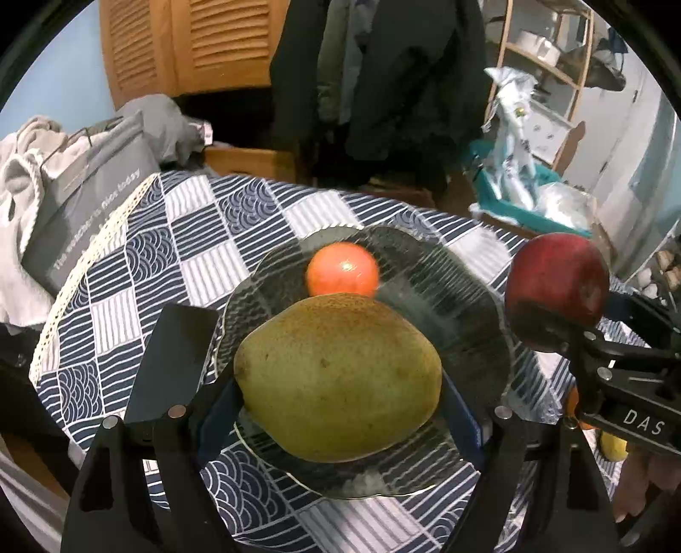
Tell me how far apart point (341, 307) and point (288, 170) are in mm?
712

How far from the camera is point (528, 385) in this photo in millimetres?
195

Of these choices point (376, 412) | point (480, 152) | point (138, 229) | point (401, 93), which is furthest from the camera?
point (480, 152)

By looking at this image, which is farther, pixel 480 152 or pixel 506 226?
pixel 480 152

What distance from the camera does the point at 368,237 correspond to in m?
0.275

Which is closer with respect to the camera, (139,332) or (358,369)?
(358,369)

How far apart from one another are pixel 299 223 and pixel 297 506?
0.294 meters

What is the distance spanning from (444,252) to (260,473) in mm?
256

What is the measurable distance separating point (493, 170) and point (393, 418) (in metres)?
0.611

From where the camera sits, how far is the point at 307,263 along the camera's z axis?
268mm

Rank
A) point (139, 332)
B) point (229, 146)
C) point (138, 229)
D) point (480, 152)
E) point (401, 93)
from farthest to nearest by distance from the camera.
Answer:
1. point (229, 146)
2. point (480, 152)
3. point (401, 93)
4. point (138, 229)
5. point (139, 332)

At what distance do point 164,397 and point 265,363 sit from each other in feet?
0.599

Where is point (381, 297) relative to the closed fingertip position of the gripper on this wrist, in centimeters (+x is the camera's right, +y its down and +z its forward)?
(4.5, -2.4, 13.8)

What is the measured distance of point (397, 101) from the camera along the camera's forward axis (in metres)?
0.404

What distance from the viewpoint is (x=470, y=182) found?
0.494 metres

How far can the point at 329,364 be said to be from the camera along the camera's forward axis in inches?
3.08

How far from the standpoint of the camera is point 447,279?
0.800ft

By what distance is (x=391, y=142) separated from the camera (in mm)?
488

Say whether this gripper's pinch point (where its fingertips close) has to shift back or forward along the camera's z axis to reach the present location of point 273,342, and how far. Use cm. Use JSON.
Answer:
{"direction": "back", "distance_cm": 4.4}

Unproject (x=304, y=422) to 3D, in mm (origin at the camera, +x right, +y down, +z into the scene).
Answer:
(-11, 44, 76)

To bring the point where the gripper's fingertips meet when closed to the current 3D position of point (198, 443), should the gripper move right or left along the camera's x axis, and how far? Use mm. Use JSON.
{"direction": "left", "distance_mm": 41}

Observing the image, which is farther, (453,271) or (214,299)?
(214,299)

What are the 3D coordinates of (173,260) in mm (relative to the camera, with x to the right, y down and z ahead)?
(-205, -33, 276)

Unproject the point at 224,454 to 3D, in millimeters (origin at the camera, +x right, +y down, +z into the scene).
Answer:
(-91, 135, 164)

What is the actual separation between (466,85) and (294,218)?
465 mm

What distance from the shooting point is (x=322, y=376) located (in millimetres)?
77

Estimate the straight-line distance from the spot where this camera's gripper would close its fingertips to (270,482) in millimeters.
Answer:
130
